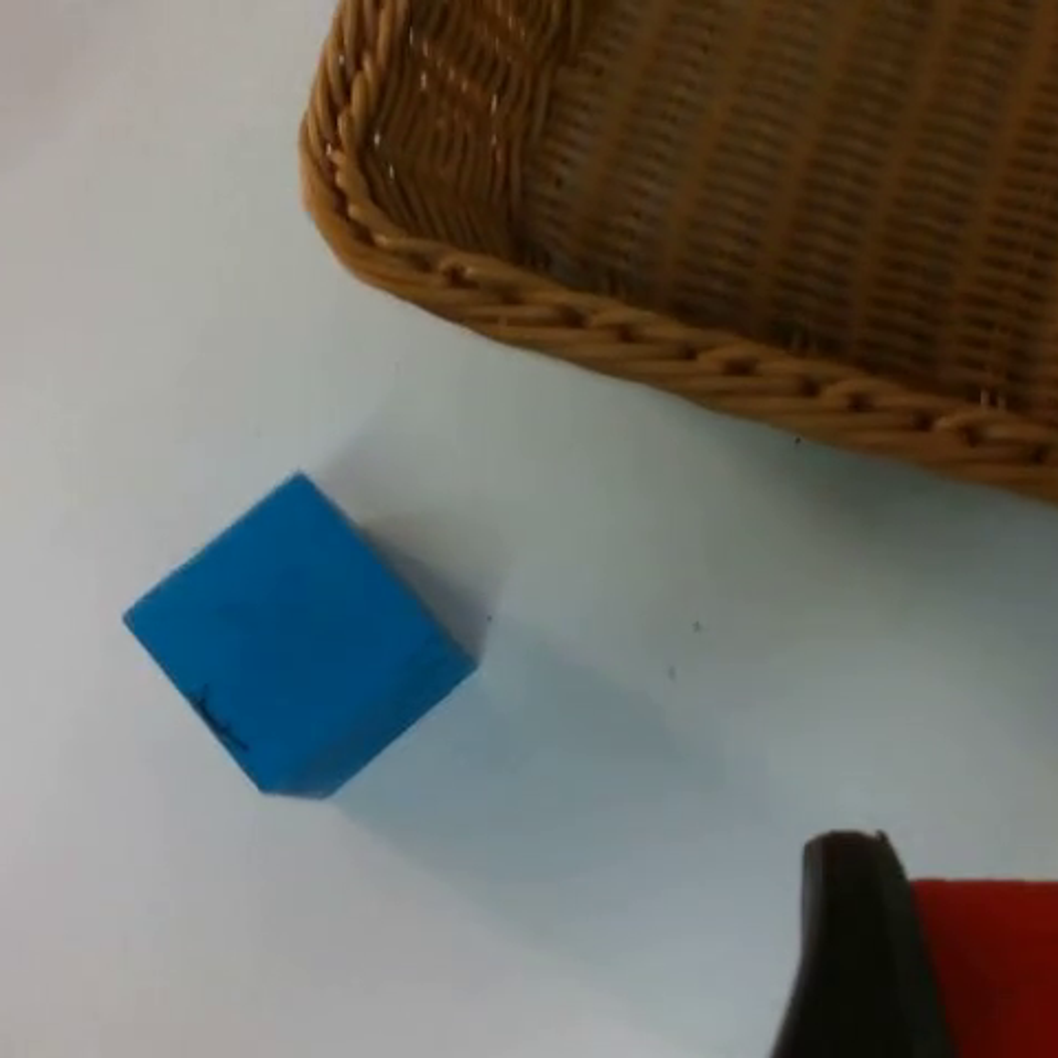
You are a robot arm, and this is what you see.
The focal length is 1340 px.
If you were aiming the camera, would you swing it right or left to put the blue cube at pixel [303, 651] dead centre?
Left
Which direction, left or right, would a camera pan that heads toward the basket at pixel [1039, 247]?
Right
